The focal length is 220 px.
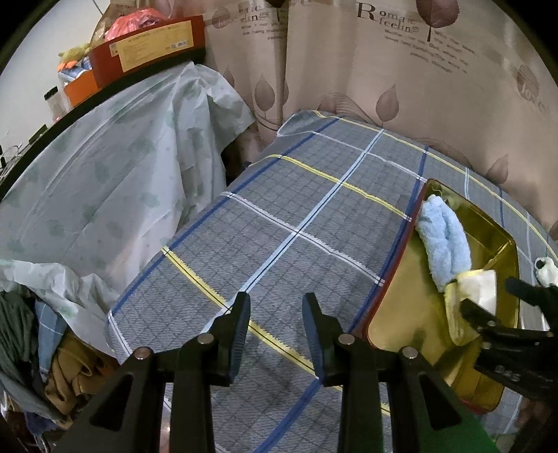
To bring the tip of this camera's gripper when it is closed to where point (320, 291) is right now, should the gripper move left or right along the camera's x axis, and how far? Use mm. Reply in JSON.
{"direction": "right", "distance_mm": 43}

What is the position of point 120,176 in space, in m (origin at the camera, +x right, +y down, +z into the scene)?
(-0.427, -0.176, 0.459)

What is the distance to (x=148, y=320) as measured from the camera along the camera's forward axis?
0.180 meters

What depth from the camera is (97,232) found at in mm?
462

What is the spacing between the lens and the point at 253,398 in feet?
0.453

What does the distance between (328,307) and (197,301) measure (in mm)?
124

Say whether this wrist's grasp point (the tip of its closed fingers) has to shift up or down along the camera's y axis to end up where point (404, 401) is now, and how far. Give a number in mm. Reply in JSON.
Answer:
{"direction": "down", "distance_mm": 18}

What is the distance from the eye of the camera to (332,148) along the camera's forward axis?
33.6 centimetres

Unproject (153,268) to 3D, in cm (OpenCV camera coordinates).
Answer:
(-13.9, 3.2, 21.5)

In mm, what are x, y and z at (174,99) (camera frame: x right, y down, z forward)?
(-284, -397, 458)

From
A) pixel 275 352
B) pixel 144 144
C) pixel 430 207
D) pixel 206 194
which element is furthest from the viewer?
pixel 206 194

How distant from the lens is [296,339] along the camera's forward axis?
6.66 inches

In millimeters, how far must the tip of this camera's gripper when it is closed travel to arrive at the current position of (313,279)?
82

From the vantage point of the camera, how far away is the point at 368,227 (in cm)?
23.8

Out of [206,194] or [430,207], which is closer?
[430,207]

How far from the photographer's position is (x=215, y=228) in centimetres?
24.5

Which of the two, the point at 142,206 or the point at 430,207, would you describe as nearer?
the point at 430,207

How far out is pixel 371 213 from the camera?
250 mm

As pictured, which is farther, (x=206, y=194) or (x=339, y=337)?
(x=206, y=194)

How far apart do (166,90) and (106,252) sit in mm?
507

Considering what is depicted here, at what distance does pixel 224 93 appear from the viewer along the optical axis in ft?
1.779

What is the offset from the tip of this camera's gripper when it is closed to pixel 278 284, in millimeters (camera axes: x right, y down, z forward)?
(3, 8, 70)

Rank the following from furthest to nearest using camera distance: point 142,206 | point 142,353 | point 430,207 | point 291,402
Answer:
point 142,206 → point 430,207 → point 291,402 → point 142,353

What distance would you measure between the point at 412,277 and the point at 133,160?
0.662 metres

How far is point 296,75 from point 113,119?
0.453 meters

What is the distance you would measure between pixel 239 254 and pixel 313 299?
12.7 cm

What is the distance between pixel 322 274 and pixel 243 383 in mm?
126
